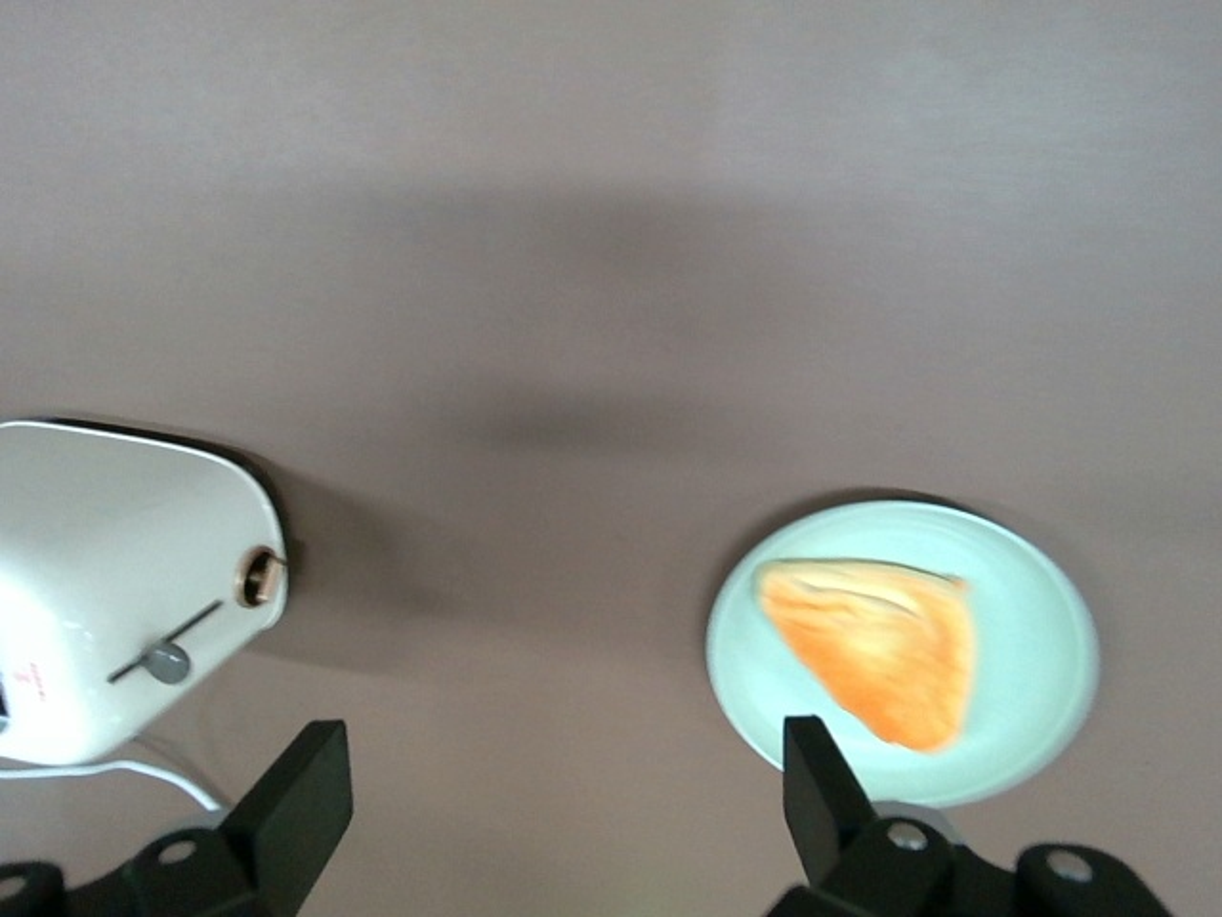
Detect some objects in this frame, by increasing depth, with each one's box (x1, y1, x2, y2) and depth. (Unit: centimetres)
1. toasted bread slice: [756, 560, 976, 751]; 37.8 cm
2. white toaster: [0, 420, 286, 764]; 38.0 cm
3. light blue plate: [706, 501, 1098, 806]; 40.2 cm

